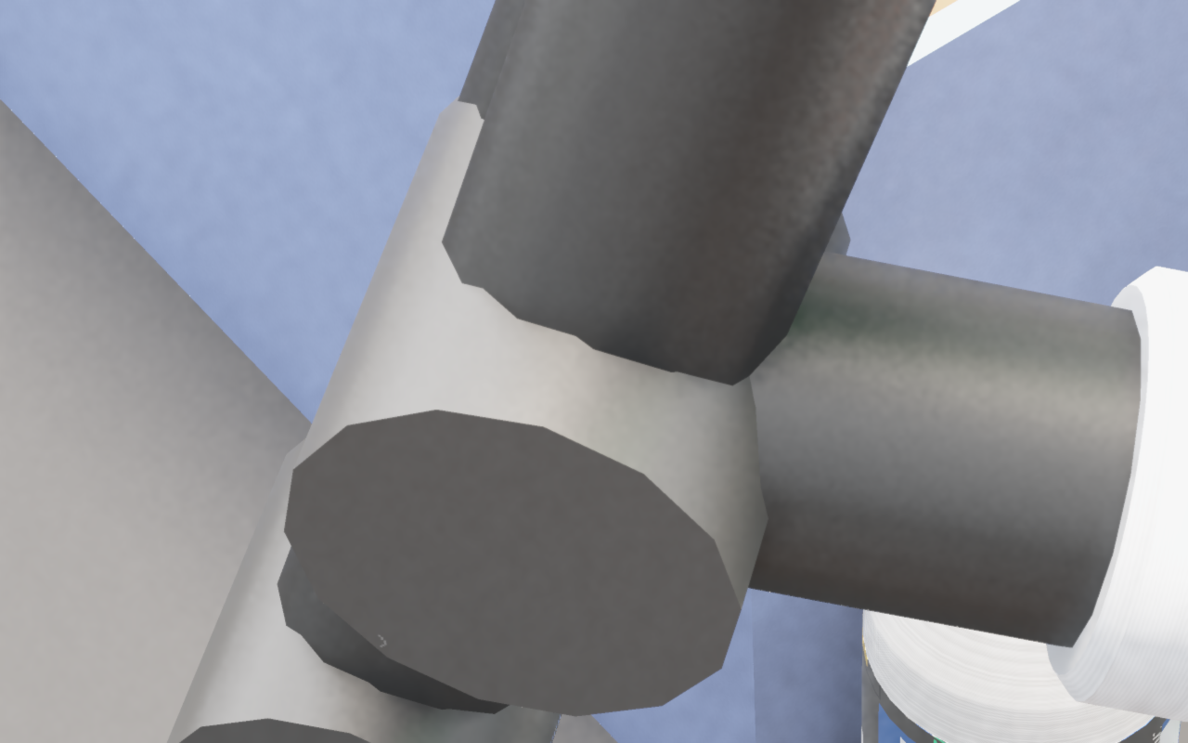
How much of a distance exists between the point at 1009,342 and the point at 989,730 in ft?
0.70

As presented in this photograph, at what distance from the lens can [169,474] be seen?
0.84 metres

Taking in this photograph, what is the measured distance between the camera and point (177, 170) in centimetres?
84.1

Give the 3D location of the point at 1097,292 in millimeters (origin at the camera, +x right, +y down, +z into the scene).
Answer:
(99, -16, 696)

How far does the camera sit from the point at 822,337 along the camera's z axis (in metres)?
0.45

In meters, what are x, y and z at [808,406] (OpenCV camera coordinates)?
(0.027, 0.004, 0.445)

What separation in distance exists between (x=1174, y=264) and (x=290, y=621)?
0.747 feet

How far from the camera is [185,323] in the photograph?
0.88m

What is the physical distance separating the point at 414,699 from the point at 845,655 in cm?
18.3

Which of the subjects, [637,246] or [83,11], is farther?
[83,11]

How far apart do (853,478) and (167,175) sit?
430mm

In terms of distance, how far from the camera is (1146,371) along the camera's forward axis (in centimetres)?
44.9

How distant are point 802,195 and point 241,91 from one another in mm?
374

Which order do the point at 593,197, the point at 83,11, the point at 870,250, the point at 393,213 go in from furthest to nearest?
the point at 83,11
the point at 393,213
the point at 870,250
the point at 593,197

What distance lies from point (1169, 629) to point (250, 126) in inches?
14.94

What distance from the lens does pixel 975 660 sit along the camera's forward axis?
25.34 inches

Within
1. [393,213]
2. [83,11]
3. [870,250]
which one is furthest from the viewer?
[83,11]

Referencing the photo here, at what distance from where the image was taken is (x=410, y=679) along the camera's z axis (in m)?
0.55

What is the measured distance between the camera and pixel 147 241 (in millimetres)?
890

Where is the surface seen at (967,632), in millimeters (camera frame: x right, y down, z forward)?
(68, 47, 643)

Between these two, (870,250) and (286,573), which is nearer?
(286,573)

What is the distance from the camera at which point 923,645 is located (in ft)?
2.13
